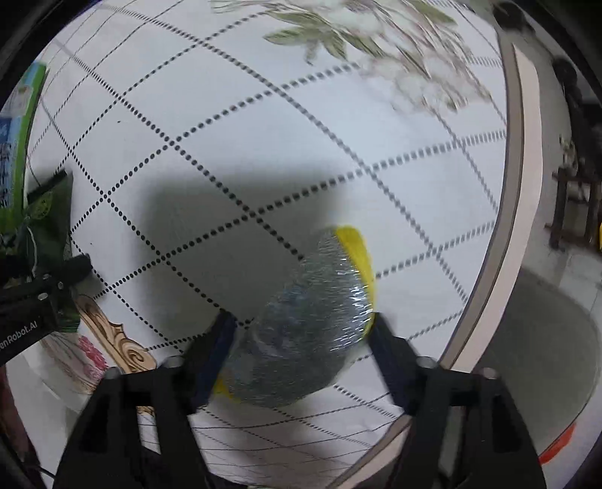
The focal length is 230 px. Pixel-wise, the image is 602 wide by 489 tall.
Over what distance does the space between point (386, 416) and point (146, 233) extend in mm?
267

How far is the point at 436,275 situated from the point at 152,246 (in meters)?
0.19

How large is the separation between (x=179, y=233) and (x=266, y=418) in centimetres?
18.0

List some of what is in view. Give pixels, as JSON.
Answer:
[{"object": "floor", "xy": [546, 339]}, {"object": "wrapped sponge", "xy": [312, 331]}]

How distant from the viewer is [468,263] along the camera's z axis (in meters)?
0.13

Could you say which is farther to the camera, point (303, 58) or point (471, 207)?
point (471, 207)

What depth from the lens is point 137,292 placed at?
0.14m

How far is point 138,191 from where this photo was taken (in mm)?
116

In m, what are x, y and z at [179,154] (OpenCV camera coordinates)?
(-0.068, -0.058, 0.111)

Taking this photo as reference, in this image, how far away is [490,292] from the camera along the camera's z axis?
14.0cm

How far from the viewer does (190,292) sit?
137 mm

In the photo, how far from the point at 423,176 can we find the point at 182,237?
14.6 centimetres

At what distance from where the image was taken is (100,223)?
12.1 centimetres

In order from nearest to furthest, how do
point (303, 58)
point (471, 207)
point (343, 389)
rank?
point (303, 58)
point (471, 207)
point (343, 389)

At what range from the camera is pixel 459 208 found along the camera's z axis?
120 mm

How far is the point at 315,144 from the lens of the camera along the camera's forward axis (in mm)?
111

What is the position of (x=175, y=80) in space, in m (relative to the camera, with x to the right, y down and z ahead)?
(-0.075, -0.106, 0.095)

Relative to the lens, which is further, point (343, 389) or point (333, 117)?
point (343, 389)
